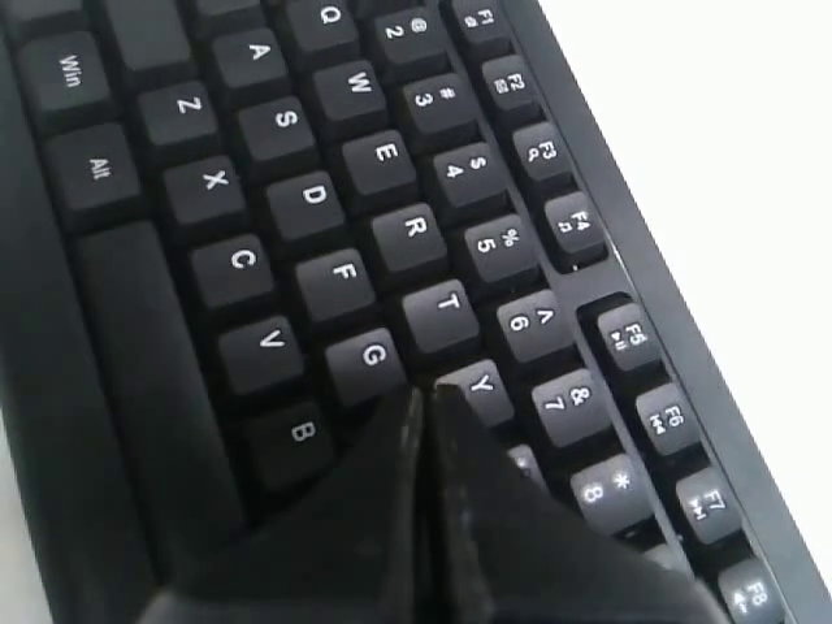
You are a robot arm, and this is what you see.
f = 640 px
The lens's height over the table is 149 mm.
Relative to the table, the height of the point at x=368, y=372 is 19 mm.
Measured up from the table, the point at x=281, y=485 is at 20 mm.
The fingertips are 27 mm off the table.
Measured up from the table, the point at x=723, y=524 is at 22 mm.
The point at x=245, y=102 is 18 mm above the table.
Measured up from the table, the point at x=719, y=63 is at 0 mm.
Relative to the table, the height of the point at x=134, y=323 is 17 mm.
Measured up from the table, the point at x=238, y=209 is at 19 mm.
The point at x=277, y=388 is 18 mm above the table.
